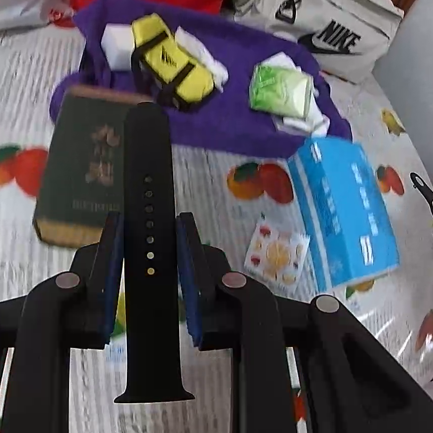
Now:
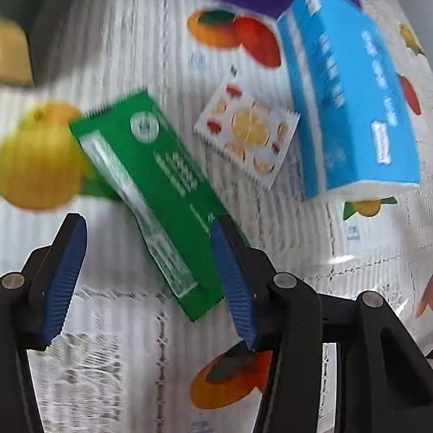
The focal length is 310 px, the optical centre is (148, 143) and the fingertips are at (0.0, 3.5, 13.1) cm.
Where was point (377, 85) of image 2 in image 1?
[363, 207]
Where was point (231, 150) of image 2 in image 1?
[268, 274]
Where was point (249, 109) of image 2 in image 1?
[276, 241]
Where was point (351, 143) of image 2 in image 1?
[346, 256]
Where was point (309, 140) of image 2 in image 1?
[317, 253]
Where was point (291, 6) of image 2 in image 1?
[298, 151]
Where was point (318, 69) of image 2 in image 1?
[322, 205]
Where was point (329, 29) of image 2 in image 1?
[328, 174]
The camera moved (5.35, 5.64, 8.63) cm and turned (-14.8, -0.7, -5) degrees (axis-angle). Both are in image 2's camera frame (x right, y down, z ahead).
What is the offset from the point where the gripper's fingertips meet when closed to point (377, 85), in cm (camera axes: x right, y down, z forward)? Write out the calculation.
Match in image 1: (363, 207)
Lens distortion: too large to triangulate
Depth ≈ 16.7 cm
Right of the camera ≈ 15.7 cm
Down from the camera ≈ -4.0 cm
Offset = (right, down, depth) - fingertips = (15.7, -4.0, 16.7) - (0.0, 3.5, 13.1) = (15.7, -7.5, 3.6) cm
Would closing now pinch that exact spot? no
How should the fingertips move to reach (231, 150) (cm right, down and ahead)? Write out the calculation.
Match in image 1: (268, 274)
Lens distortion: too large to triangulate
Depth ≈ 18.8 cm
Right of the camera ≈ 5.2 cm
Down from the camera ≈ 0.5 cm
Offset = (right, down, depth) - fingertips = (5.2, 0.5, 18.8) - (0.0, 3.5, 13.1) = (5.2, -3.0, 5.7) cm
Would closing now pinch that exact spot? no
